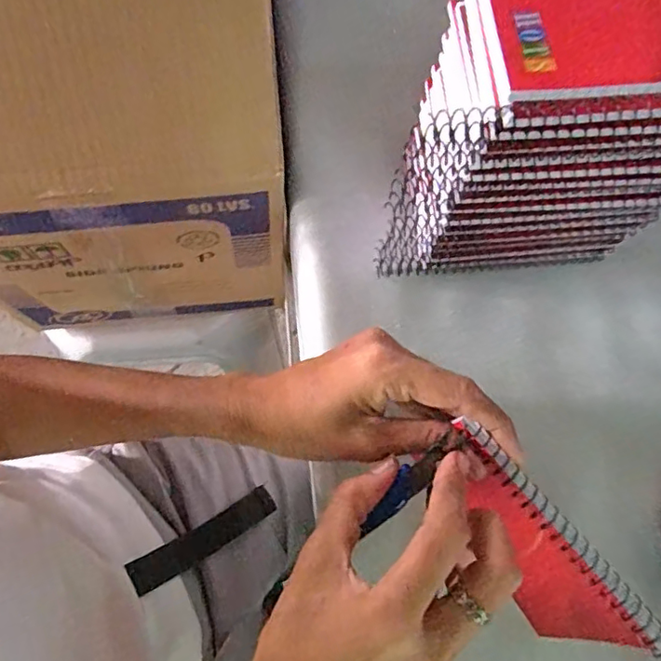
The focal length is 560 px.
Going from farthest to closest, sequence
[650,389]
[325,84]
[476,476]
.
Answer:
1. [325,84]
2. [650,389]
3. [476,476]

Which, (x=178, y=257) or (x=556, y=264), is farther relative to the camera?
(x=178, y=257)

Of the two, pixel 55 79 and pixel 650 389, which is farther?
pixel 650 389

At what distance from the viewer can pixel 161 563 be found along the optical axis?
408 mm

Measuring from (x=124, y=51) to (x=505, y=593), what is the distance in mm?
344

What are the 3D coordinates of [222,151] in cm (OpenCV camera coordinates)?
(-7.0, -11.4, 35.0)

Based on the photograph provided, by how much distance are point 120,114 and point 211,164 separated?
6.2 cm

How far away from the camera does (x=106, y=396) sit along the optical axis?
0.32 m

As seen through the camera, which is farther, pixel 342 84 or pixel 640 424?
pixel 342 84

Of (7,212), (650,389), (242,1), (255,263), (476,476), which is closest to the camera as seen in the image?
(476,476)

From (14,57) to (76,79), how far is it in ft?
0.12

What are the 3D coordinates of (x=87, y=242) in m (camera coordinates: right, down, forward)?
(-0.183, -0.066, 0.405)

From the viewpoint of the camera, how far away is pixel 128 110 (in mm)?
335

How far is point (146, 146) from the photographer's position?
0.34 meters

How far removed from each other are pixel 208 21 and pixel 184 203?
0.11 m

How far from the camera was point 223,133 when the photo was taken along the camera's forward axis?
1.142ft

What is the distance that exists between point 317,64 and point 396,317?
0.698ft

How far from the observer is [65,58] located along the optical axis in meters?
0.32

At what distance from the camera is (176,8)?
1.040 feet

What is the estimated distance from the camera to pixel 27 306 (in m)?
0.53

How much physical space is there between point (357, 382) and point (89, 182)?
0.21 meters

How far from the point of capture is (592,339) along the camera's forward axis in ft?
1.29

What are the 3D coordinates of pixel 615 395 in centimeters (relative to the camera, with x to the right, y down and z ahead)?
(18.4, 4.2, 38.5)
